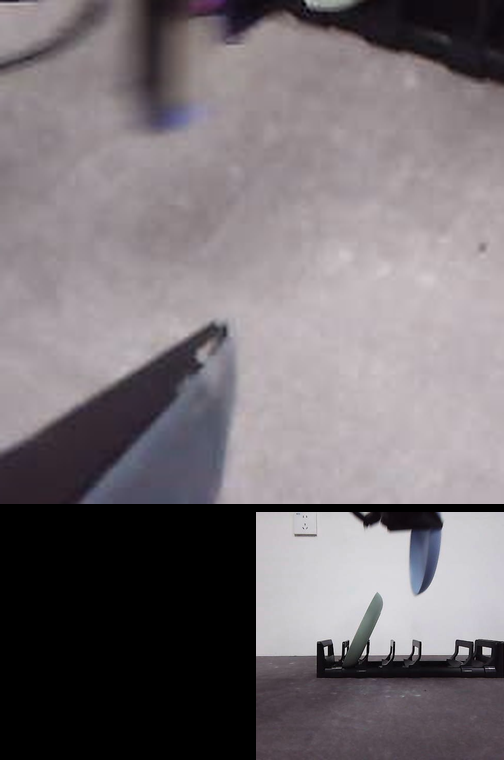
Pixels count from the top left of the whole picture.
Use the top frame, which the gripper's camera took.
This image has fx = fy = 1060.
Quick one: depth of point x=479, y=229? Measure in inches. Point x=479, y=229 sits about 22.3 inches away.
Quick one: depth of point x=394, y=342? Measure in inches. Point x=394, y=342 sits about 21.6 inches away.
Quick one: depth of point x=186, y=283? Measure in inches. Point x=186, y=283 sits about 23.4 inches away.
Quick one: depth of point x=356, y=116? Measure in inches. Point x=356, y=116 sits about 24.5 inches away.
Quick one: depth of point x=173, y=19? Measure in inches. Point x=173, y=19 sits about 13.8 inches away.
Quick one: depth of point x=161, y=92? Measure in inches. Point x=161, y=92 sits about 14.4 inches away.
